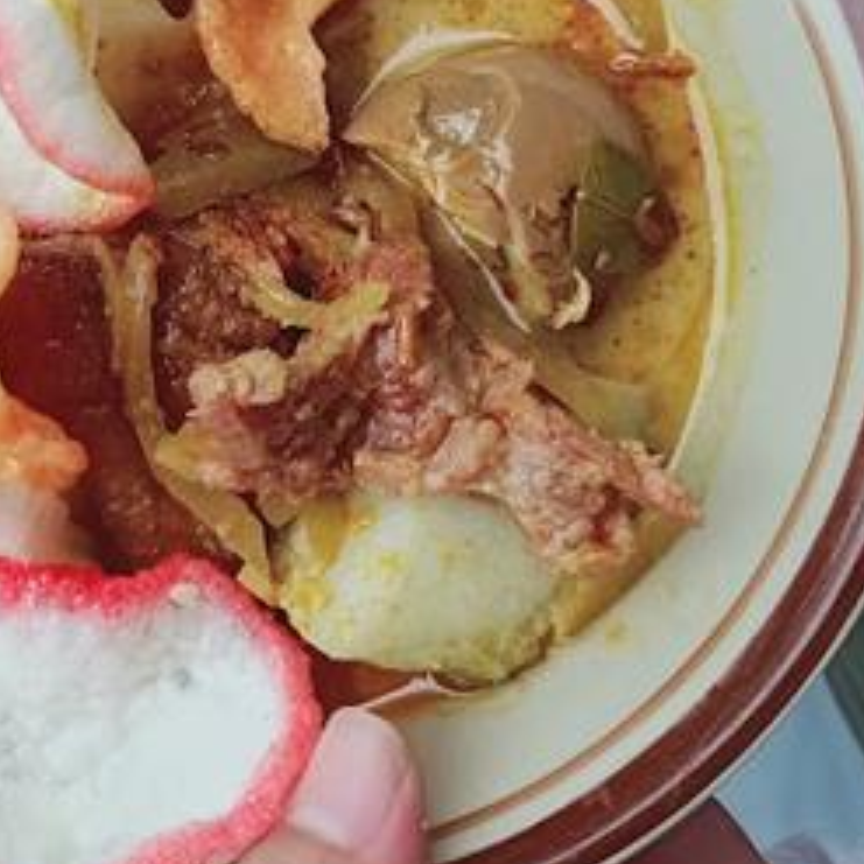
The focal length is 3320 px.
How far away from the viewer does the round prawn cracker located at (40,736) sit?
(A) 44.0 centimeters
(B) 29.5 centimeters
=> (A) 44.0 centimeters
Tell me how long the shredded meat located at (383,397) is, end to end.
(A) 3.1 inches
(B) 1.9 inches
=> (A) 3.1 inches
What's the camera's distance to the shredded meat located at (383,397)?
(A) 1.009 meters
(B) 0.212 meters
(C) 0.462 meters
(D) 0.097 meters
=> (C) 0.462 meters
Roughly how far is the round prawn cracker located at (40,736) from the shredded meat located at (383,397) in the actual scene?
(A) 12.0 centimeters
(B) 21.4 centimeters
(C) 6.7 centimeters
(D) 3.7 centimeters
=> (C) 6.7 centimeters
